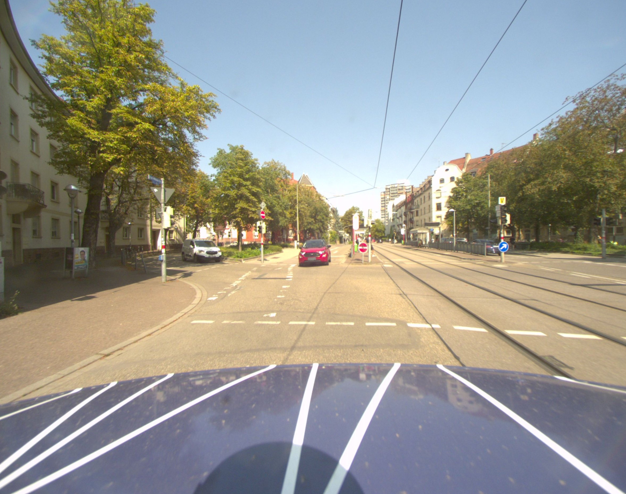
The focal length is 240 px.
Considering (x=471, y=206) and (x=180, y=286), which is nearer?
(x=180, y=286)

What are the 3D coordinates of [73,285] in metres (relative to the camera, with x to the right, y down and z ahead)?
(-9.05, 1.43, 9.24)

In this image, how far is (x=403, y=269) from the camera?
12.5 meters

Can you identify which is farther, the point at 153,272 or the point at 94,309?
the point at 153,272

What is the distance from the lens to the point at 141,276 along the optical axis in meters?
11.8

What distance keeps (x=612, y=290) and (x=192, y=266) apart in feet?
63.8

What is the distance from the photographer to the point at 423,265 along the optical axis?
47.3 ft

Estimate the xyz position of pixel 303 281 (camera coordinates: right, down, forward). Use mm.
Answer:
(-401, 1399, 9757)

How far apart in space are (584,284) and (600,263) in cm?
1009

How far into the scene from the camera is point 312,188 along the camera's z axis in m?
68.3

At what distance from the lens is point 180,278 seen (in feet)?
39.3

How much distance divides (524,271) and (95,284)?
18126 millimetres

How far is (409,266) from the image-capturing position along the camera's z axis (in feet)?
45.4

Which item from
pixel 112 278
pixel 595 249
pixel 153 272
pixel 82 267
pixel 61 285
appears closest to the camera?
pixel 61 285

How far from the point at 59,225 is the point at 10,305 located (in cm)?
2071

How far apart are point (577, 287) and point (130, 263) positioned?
24.5 m

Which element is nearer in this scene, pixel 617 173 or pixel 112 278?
pixel 112 278

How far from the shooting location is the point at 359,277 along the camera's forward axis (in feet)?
33.5

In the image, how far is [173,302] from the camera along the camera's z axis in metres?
7.17

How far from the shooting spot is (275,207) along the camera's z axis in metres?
30.3

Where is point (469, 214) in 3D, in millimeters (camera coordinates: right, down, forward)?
(24079, -4956, 36854)

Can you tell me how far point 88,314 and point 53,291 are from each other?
3.96 meters

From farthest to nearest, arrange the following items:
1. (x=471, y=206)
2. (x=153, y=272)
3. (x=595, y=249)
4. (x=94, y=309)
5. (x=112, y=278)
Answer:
(x=471, y=206) → (x=595, y=249) → (x=153, y=272) → (x=112, y=278) → (x=94, y=309)
